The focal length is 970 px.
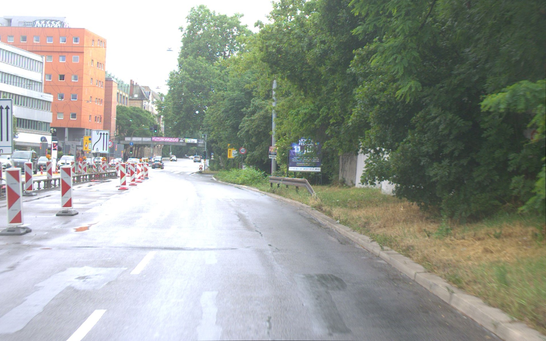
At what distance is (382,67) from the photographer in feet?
70.1

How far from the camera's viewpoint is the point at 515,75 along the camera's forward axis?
52.5 ft

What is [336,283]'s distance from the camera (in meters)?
11.9

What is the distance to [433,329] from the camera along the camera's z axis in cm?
890

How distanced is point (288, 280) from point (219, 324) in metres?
3.22

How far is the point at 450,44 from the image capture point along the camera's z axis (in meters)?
18.5

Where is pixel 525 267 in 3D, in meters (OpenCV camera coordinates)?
(2.95, 1.16, 11.27)

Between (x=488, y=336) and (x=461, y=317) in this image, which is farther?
(x=461, y=317)

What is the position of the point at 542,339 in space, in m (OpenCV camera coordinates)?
(2.16, 1.36, 7.77)

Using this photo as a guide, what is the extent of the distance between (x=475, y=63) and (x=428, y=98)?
2252 millimetres

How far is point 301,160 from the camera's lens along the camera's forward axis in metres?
53.0

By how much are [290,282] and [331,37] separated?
14.8 meters

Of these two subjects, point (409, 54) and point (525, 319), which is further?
point (409, 54)

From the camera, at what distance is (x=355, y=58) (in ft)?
77.2

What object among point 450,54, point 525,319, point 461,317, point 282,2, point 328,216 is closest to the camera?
point 525,319

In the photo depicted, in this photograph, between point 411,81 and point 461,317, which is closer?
point 461,317

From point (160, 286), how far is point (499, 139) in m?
8.18

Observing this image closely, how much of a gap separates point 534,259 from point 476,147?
268 inches

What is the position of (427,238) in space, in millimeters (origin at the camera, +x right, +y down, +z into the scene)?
(2611, 1181, 16282)

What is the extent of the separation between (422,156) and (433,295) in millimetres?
8056

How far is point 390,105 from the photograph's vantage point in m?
19.6

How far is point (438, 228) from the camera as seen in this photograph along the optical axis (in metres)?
17.9

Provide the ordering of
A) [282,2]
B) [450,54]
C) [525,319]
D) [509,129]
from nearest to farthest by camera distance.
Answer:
[525,319]
[509,129]
[450,54]
[282,2]
